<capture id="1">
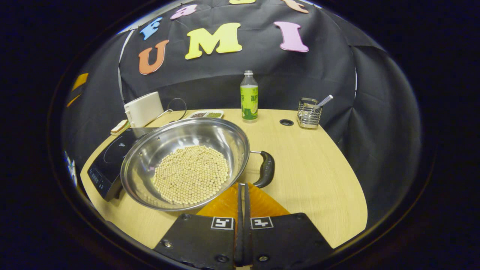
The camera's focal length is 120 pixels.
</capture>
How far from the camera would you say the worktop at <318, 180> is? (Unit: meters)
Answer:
0.197 m
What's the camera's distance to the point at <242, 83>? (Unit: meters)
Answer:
0.375 m
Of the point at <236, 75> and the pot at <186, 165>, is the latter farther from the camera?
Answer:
No
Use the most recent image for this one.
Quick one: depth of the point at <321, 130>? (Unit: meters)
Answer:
0.371 m
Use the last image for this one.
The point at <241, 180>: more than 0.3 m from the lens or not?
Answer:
No
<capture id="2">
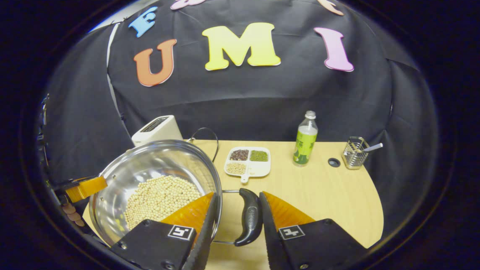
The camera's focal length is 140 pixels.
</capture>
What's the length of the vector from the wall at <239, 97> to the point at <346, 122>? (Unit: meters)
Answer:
0.617 m
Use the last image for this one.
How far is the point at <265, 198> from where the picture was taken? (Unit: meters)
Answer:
0.119 m
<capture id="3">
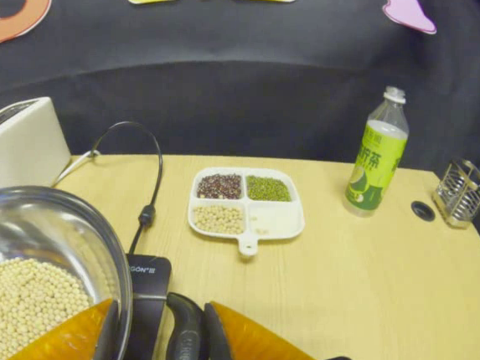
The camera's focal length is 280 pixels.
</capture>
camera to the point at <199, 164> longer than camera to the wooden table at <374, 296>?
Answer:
Yes
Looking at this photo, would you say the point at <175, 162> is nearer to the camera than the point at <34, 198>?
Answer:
No
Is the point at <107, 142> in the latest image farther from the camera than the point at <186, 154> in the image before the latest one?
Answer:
Yes
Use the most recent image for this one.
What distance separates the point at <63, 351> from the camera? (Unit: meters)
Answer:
0.068 m
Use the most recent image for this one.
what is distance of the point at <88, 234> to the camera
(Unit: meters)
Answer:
0.172 m
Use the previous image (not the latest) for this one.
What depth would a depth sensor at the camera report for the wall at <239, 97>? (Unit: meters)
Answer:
0.629 m
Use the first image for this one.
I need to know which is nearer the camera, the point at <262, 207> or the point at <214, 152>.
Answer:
The point at <262, 207>
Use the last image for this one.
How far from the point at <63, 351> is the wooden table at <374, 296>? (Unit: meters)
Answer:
0.322 m
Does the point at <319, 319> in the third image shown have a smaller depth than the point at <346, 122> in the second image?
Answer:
Yes
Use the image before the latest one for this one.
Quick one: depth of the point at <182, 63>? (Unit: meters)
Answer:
0.555 m
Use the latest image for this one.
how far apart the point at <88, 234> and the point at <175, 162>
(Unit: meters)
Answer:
0.332 m
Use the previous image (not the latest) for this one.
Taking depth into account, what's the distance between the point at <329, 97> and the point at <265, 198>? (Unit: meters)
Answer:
0.670 m
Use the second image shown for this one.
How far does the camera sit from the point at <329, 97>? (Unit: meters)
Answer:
0.547 m
